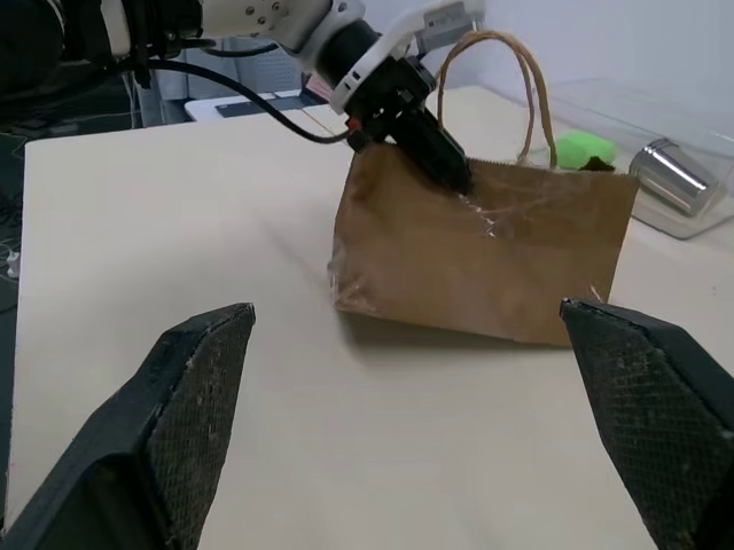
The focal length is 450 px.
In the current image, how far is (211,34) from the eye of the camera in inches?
10.87

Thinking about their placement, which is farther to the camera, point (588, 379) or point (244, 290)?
point (244, 290)

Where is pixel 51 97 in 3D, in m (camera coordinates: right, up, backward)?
(-0.167, 0.094, -0.242)

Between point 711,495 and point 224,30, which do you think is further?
point 224,30

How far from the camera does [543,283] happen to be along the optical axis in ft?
1.06

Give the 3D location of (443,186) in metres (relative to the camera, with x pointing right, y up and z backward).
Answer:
(0.056, 0.060, -0.313)

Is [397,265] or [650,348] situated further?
[397,265]

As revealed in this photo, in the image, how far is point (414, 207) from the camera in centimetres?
31.5

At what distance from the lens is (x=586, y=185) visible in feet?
1.00

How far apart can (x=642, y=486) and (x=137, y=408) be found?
7.9 cm

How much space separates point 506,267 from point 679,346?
258mm

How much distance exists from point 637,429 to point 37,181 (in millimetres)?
609

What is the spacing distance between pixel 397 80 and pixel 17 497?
1.051ft

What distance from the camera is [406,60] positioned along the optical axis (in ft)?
0.93

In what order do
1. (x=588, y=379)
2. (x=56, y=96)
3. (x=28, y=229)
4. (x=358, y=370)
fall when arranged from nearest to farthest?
(x=588, y=379) → (x=56, y=96) → (x=358, y=370) → (x=28, y=229)

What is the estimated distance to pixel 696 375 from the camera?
6.4cm

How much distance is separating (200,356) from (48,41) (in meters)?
0.23

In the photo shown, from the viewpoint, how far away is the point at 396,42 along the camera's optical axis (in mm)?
277

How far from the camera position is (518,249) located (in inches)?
12.60

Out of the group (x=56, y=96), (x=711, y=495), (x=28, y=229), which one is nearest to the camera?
(x=711, y=495)

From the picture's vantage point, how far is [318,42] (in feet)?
1.00

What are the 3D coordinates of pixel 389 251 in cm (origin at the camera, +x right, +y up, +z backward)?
(1.9, 1.5, -31.7)

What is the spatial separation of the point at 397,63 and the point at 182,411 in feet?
0.88
